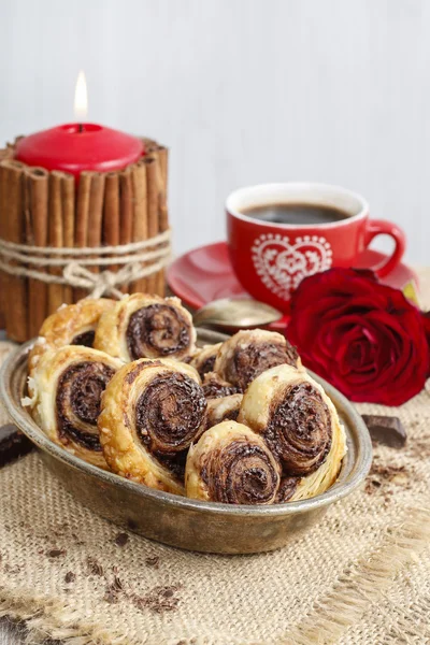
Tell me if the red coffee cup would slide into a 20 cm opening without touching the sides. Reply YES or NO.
YES
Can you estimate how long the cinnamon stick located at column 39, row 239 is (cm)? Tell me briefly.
8.2 cm.
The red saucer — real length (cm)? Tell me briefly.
I'd put the red saucer at 14.2 cm.
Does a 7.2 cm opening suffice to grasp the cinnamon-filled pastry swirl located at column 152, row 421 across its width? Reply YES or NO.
YES
